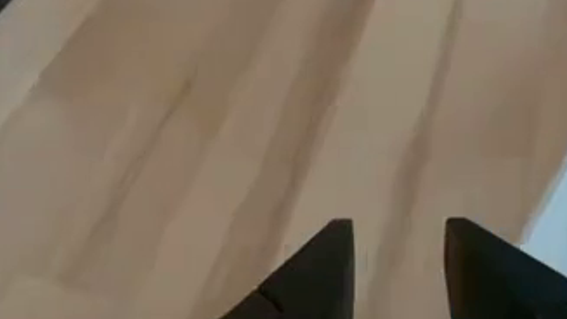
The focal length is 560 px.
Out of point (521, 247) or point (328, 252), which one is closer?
point (328, 252)

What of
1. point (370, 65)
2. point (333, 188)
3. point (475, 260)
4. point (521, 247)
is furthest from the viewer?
point (370, 65)

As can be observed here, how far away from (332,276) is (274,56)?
0.214 meters

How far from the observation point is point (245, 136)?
10.09 inches

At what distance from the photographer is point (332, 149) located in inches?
9.82

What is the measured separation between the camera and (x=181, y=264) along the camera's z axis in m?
0.225

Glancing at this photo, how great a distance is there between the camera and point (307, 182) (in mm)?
242

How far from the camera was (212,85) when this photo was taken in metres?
0.273

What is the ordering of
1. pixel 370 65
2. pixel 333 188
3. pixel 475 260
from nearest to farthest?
pixel 475 260
pixel 333 188
pixel 370 65

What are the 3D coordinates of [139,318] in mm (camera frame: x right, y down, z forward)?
(-52, 58, 215)

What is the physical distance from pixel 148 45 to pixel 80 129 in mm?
55

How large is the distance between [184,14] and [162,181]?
101mm

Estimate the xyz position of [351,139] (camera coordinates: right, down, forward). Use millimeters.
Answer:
(31, -9, 252)

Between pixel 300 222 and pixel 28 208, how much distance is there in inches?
4.41

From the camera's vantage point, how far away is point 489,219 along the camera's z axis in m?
0.227

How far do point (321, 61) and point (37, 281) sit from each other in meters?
0.156

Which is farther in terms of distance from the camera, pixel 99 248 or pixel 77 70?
pixel 77 70

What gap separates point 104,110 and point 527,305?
0.234 m

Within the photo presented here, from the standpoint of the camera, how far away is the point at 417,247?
22.3cm

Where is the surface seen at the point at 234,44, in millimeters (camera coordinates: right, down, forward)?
(-24, -58, 287)

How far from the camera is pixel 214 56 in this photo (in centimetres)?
28.3

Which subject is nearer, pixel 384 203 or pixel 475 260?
pixel 475 260

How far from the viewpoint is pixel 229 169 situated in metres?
0.248
